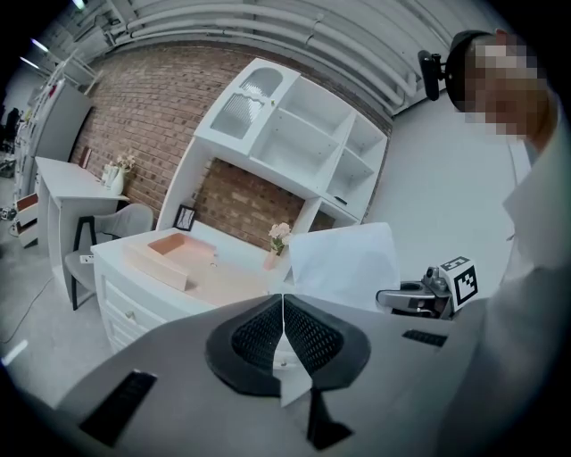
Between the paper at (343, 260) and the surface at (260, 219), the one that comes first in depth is the paper at (343, 260).
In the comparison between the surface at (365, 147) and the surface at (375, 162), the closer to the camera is the surface at (375, 162).
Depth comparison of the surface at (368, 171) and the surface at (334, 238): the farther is the surface at (368, 171).
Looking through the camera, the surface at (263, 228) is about 94.7 centimetres away.
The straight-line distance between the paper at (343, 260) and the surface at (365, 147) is 109.7 centimetres.
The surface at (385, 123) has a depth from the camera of 104.0 centimetres.
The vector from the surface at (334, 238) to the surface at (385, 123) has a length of 176.9 centimetres.
